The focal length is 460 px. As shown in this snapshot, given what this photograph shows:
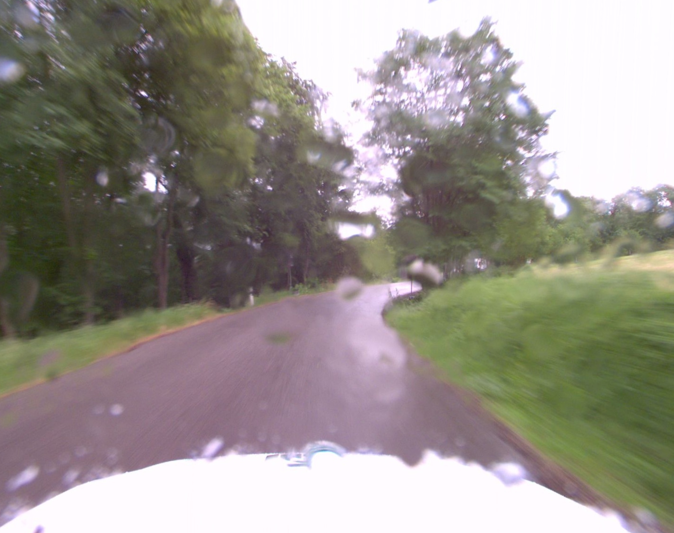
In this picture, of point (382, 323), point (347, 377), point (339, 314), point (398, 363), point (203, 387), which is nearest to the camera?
point (203, 387)

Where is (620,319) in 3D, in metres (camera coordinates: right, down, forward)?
(3.59, 0.67, 6.21)

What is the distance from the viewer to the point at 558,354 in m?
6.66

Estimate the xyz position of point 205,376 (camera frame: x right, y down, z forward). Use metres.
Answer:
(-2.06, 1.68, 6.84)

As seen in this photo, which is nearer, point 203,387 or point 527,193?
point 203,387

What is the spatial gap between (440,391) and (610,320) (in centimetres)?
236

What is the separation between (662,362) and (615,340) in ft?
2.34

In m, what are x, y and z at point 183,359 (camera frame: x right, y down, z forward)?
(-2.89, 1.71, 8.24)

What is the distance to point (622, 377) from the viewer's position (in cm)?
534

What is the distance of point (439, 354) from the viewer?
29.6ft

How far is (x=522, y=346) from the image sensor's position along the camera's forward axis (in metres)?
7.53

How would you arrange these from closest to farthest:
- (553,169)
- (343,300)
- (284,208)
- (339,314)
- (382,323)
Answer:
(382,323), (339,314), (553,169), (343,300), (284,208)

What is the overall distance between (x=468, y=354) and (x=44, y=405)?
6655mm

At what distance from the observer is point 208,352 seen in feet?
29.3

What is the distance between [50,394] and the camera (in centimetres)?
562

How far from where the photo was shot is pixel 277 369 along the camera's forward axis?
24.8 feet

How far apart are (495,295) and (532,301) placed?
8.86ft

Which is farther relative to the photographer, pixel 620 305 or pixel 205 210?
pixel 205 210

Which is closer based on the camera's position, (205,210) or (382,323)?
(382,323)

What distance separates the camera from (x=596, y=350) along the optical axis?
6095mm

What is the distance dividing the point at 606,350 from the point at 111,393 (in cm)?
635

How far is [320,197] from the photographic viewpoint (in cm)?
4291

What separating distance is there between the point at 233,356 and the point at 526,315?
5252 millimetres
